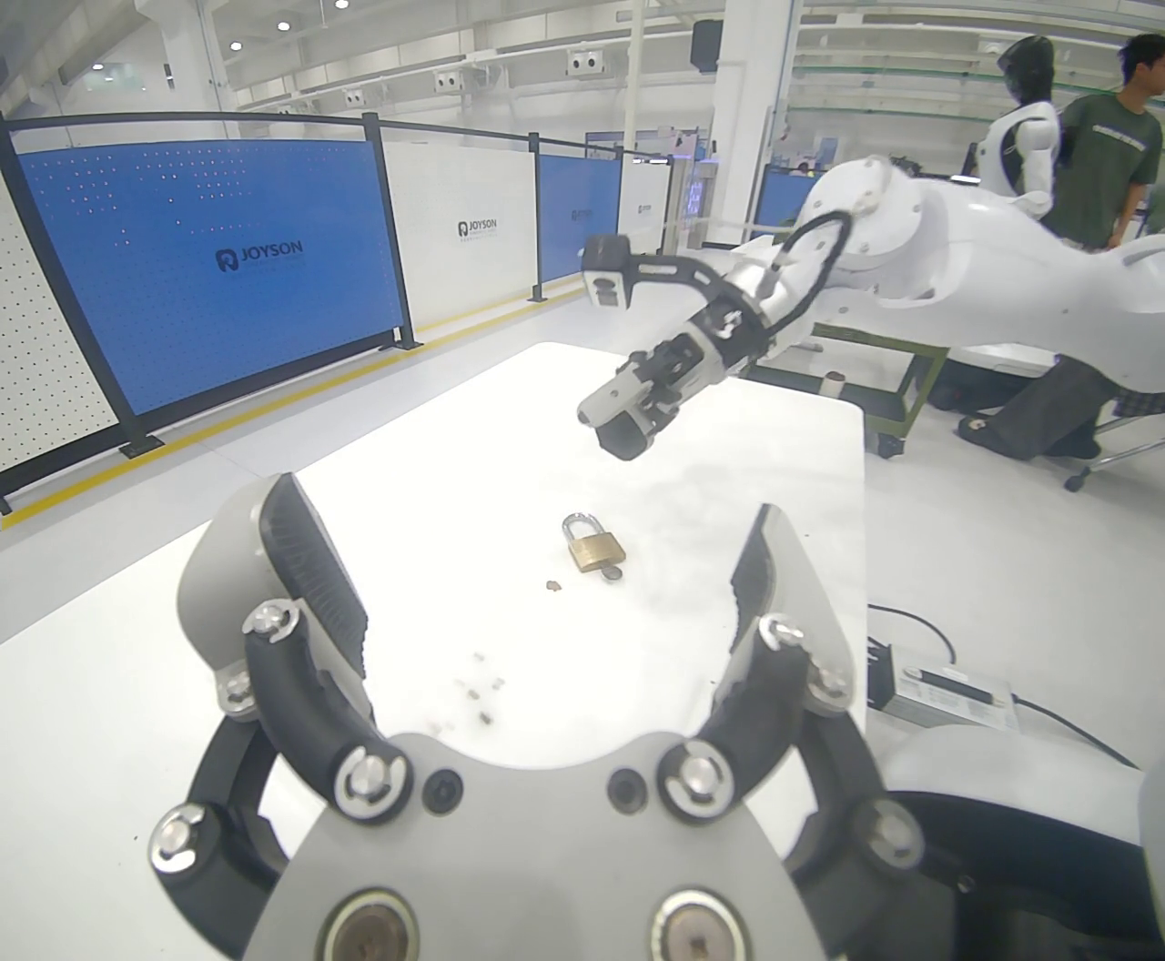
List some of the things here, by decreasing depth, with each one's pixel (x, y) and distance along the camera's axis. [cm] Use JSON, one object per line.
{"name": "white partition panel", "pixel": [644, 185], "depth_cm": 441.3}
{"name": "black speaker", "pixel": [706, 35], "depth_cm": 371.3}
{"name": "blue partition panel", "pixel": [579, 197], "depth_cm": 362.4}
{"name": "white partition panel", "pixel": [465, 217], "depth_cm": 271.9}
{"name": "green metal cart", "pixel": [890, 416], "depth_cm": 176.4}
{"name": "blue partition panel", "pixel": [195, 268], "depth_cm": 162.0}
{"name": "white power supply box", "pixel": [907, 686], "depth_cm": 87.7}
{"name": "brass padlock", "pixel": [601, 550], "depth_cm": 40.2}

